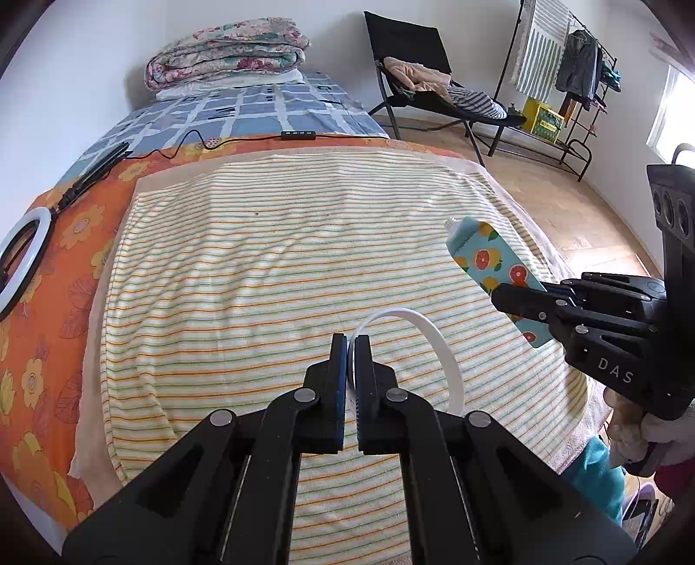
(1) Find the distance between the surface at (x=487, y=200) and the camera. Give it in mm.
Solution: 412 mm.
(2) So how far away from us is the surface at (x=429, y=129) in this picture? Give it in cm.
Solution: 155.4 cm.
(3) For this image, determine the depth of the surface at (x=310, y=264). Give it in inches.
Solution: 10.0 in.
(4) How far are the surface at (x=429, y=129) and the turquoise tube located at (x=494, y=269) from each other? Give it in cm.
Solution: 176.6 cm.
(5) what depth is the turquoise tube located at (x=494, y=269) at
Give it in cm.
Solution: 14.7 cm.
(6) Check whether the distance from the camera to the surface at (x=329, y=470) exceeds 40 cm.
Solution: No.
